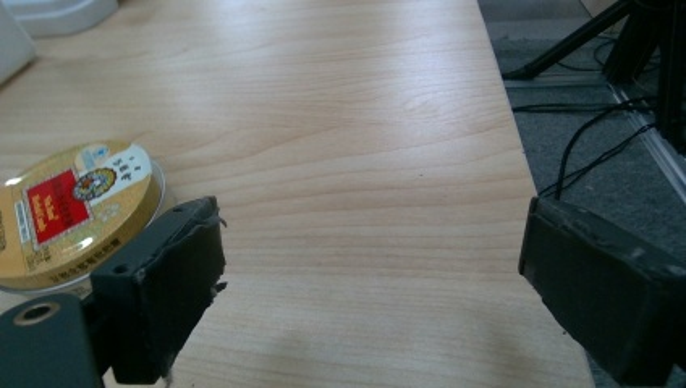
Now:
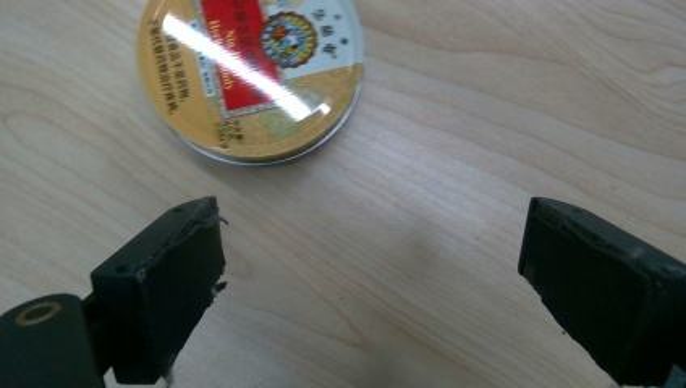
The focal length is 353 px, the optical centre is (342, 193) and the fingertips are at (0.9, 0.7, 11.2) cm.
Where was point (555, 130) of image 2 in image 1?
[351, 162]
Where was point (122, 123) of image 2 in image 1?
out of view
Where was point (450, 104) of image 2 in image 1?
[260, 184]
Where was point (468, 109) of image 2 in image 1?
[275, 180]
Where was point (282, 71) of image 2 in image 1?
[88, 203]
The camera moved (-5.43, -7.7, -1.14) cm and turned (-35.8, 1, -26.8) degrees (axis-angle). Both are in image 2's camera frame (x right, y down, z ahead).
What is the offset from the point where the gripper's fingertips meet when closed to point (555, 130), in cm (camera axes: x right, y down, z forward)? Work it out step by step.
Same point in image 1: (351, 162)
Lens distortion: small
Without the rotation = (351, 162) rotated by (35.8, -1, 26.8) degrees = (426, -91)
Shift in y = -91 − 130 = -221 px
Pixels from centre = -91 − 193 = -284 px
Depth = (focal length × move down − pixels from centre × move ahead) / shift = (353 × (-7.7) − (-284) × (-1.14)) / (-221) = (-2718.1 − 323.76) / (-221) = -3041.86 / (-221) = 13.8 cm
Right of the camera = (x − centre x) × depth / focal length = (555 − 342) × 13.8 / 353 = 8.3 cm
Down from the camera = (y − centre y) × depth / focal length = (130 − 193) × 13.8 / 353 = -2.5 cm
Offset = (right, down, depth) − fingertips = (8.3, -2.5, 13.8) − (0.9, 0.7, 11.2) = (7.4, -3.2, 2.6) cm
Would the fingertips close on that exact spot? no
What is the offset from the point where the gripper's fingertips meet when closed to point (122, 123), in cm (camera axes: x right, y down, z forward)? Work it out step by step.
Same point in image 1: out of view, so can't triangulate
Estimated depth ≈ 12.4 cm
Right of the camera = (x − centre x) × depth / focal length = (122 − 342) × 12.4 / 353 = -7.7 cm
Down from the camera = (y − centre y) × depth / focal length = (123 − 193) × 12.4 / 353 = -2.5 cm
Offset = (right, down, depth) − fingertips = (-7.7, -2.5, 12.4) − (0.9, 0.7, 11.2) = (-8.6, -3.2, 1.2) cm
Would the fingertips close on that exact spot? no
